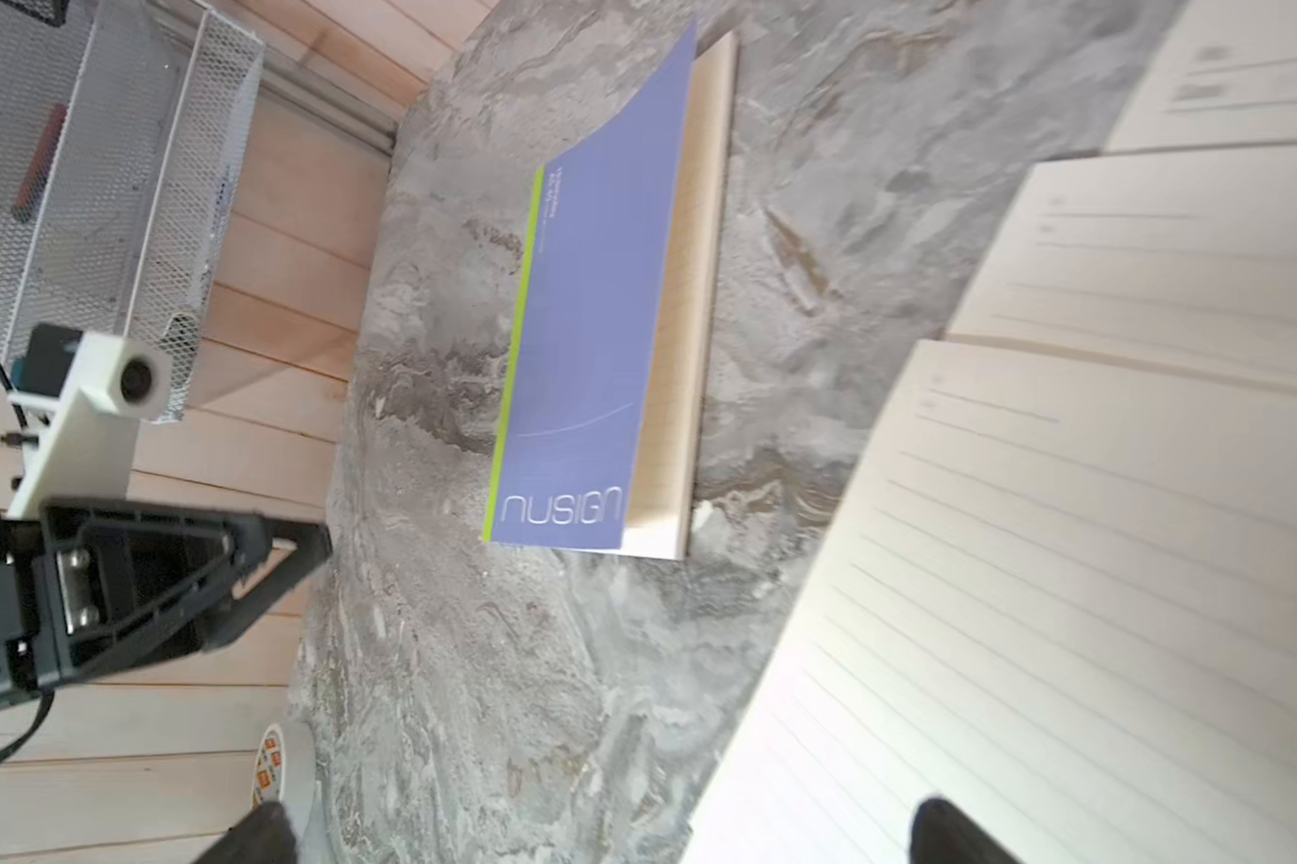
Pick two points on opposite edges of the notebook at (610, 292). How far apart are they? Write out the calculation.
Real size ≈ 22.1 cm
Opposite edges: (584, 549), (631, 99)
Size in pixels = √((631 - 584)² + (549 - 99)²) = 452 px
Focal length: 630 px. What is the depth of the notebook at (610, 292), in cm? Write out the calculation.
Depth = focal length · real size / size in pixels = 630 · 22.1 / 452 = 30.8 cm
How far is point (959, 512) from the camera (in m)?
0.173
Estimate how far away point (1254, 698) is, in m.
0.124
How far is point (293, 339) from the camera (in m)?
0.670
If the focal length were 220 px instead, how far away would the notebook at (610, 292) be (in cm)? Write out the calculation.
Depth = focal length · real size / size in pixels = 220 · 22.1 / 452 = 10.8 cm
